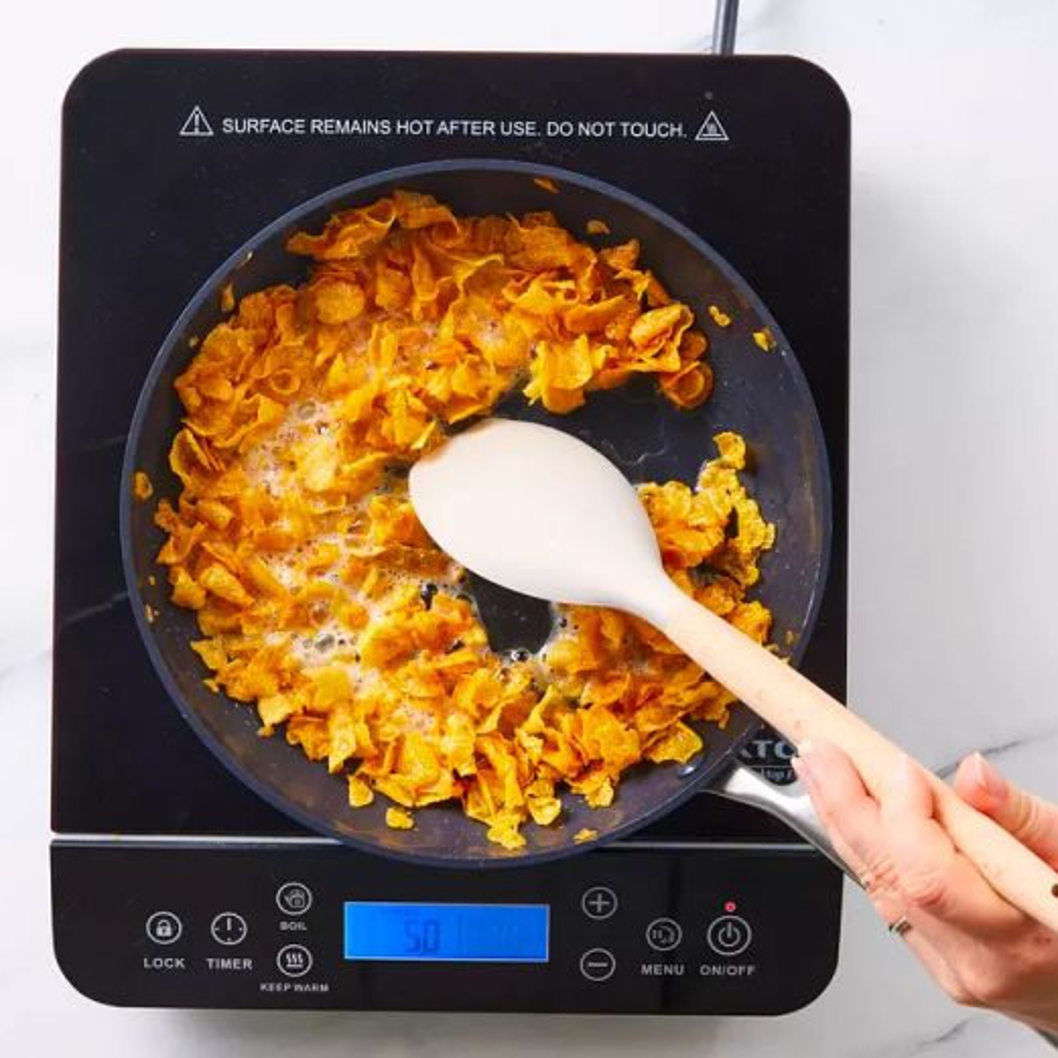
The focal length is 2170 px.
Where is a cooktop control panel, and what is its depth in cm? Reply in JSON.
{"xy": [443, 931], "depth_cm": 80.5}
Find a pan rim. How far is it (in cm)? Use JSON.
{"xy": [173, 348], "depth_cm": 75.7}
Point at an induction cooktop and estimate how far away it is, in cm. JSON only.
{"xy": [116, 725], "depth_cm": 80.7}
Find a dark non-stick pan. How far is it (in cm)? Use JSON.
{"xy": [516, 618], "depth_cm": 80.9}
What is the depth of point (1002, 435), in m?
0.853
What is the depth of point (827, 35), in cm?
86.8
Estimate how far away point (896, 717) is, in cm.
84.6
